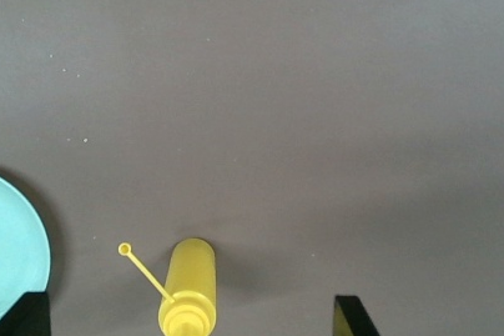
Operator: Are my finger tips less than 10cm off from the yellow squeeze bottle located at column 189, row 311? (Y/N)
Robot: N.
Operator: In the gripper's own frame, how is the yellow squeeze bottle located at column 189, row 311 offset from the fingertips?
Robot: 1.9cm left, 11.1cm down, 21.2cm forward.
